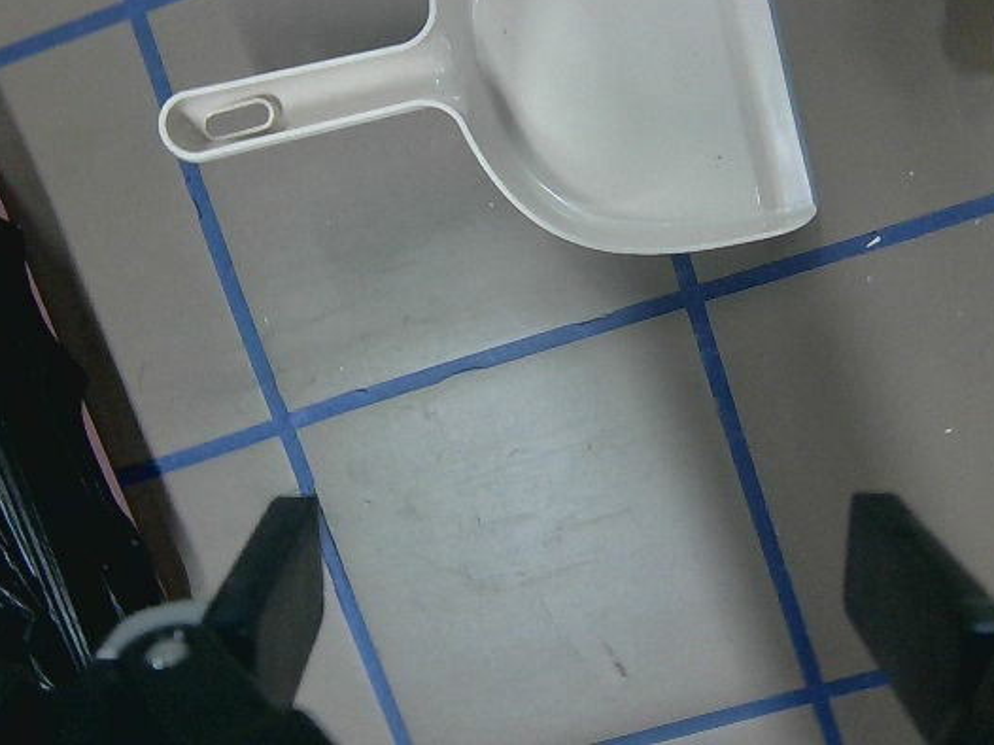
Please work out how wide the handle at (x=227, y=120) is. ~1.1 inches
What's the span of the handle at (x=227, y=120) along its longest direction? ~5.1 inches
